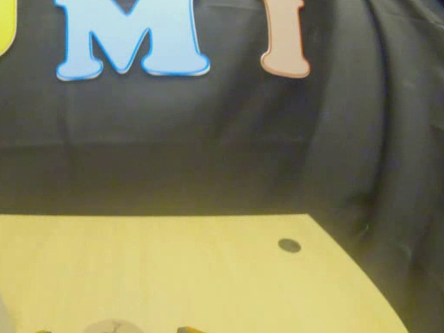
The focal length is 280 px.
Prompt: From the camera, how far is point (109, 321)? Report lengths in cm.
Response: 30.6 centimeters

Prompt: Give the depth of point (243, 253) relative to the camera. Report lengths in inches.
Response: 21.9 inches

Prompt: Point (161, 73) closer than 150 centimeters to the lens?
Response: yes

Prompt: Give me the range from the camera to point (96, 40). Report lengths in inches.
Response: 21.9 inches

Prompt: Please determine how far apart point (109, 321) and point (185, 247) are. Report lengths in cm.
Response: 25.6 centimeters

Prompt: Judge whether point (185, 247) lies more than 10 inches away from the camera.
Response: yes

